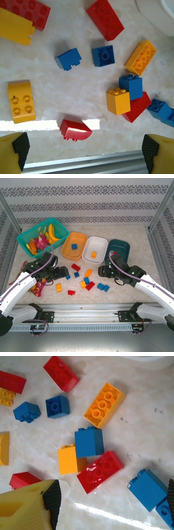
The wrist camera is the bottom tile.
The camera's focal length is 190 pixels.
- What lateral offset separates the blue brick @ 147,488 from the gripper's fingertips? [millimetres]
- right 43 millimetres
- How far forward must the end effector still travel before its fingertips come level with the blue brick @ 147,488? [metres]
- 0.102 metres
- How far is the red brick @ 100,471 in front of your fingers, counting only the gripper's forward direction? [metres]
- 0.140 metres
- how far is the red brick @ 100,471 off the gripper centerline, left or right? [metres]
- left 0.018 metres
